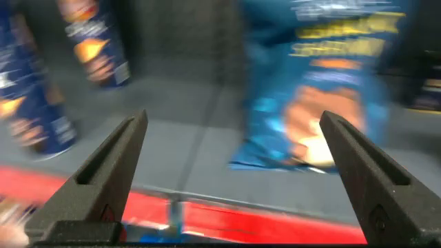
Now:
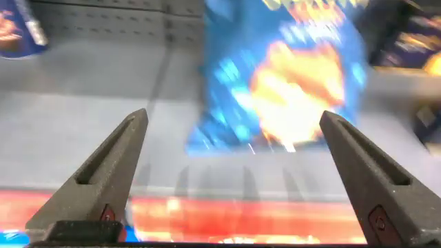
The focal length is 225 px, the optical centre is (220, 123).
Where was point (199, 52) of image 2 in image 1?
[244, 91]
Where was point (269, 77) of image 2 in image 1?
[299, 110]
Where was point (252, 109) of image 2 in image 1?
[285, 137]
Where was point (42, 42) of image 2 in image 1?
[126, 80]
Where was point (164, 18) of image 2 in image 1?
[216, 65]
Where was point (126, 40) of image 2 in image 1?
[186, 80]
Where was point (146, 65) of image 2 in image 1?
[200, 99]
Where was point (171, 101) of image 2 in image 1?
[218, 129]
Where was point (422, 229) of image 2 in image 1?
on the gripper
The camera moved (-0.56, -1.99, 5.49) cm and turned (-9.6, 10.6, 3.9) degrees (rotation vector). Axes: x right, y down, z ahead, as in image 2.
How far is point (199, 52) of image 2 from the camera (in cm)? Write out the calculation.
In image 1: (244, 91)
Lens distortion: small
Corrected for the turn = (244, 91) rotated by (9.6, -10.6, -3.9) degrees = (199, 51)
Disparity in y = 51 - 52 = -1 px, too small to triangulate
Depth by eye: about 39.9 cm
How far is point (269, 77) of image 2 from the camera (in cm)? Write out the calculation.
In image 1: (299, 110)
Lens distortion: small
Corrected for the turn = (299, 110) rotated by (9.6, -10.6, -3.9) degrees = (254, 69)
Disparity in x = 254 - 269 = -15 px
Pixels from centre = 254 - 220 = 34 px
Depth = (focal length * move right - pixels from centre * move ahead) / disparity = (225 * (-0.56) - 34 * 5.49) / (-15) = (-126 - 186.66) / (-15) = -312.66 / (-15) = 20.8 cm
